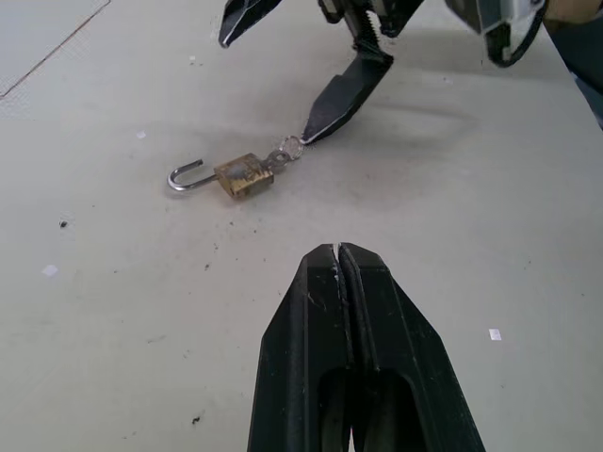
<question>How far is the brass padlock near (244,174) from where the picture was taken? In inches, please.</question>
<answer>7.5 in.</answer>
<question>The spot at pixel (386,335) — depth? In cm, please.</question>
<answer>6.4 cm.</answer>
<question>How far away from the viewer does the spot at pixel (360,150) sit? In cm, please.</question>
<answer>21.4 cm.</answer>
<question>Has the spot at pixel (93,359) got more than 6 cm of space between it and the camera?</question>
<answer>Yep.</answer>
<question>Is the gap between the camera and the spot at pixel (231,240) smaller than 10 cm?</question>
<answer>Nope.</answer>
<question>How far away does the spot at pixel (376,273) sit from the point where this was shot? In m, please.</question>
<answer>0.075 m.</answer>
